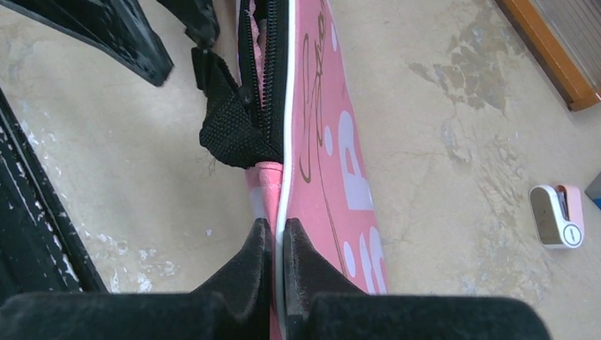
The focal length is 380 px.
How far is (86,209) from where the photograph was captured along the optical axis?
1.050ft

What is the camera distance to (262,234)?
0.119 m

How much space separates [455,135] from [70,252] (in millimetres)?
383

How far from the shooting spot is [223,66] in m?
0.149

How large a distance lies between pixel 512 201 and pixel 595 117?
0.154 m

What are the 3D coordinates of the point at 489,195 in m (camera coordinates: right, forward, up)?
(0.194, 0.400, -0.026)

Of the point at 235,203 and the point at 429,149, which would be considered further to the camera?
the point at 429,149

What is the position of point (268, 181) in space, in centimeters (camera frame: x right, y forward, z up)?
(-1.1, 13.0, -0.4)

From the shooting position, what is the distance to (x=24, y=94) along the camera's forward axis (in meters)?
0.330

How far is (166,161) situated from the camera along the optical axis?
13.47 inches

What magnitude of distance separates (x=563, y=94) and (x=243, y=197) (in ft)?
1.233

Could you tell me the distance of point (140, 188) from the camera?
33.3 cm

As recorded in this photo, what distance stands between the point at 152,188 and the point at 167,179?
0.016 meters

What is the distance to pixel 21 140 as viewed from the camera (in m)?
0.320

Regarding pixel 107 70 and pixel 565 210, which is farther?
pixel 565 210

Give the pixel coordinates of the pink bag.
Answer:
(338, 175)

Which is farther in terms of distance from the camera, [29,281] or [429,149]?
[429,149]

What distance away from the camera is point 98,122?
0.337 metres
